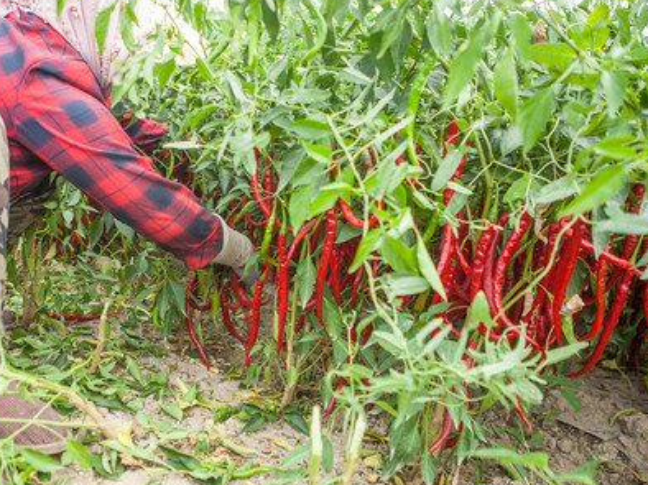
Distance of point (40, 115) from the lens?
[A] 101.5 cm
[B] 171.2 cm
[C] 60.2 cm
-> [A] 101.5 cm
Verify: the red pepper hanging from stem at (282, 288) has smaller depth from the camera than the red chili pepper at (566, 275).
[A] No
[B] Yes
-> [A] No
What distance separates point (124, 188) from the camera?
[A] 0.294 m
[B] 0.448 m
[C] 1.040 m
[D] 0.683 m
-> [C] 1.040 m
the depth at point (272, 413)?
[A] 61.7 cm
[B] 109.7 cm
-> [B] 109.7 cm
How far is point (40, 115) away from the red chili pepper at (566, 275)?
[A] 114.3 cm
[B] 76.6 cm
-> [B] 76.6 cm
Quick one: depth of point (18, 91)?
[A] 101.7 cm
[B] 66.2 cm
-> [A] 101.7 cm
